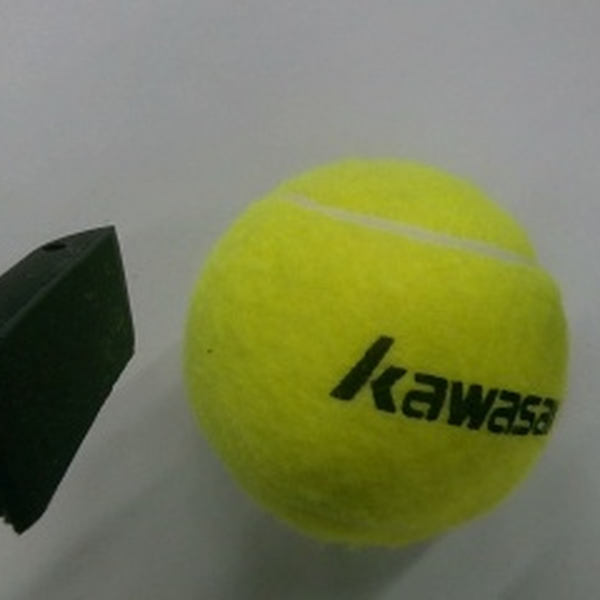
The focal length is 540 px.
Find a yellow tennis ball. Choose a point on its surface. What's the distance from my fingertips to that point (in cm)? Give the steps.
Where the fingertips would meet: at (361, 276), depth ≈ 10.8 cm
Yellow tennis ball: at (376, 348), depth ≈ 6.8 cm
Ahead = object depth − fingertip depth = 6.8 − 10.8 = -4.0 cm
Right of the fingertips ≈ 0.0 cm
Down from the fingertips ≈ 1.1 cm
Distance = √(ahead² + right² + down²) = √((-4.0)² + 0.0² + 1.1²) = 4.1 cm
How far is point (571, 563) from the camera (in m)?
0.12
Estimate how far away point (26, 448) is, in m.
0.07
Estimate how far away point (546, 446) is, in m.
0.13
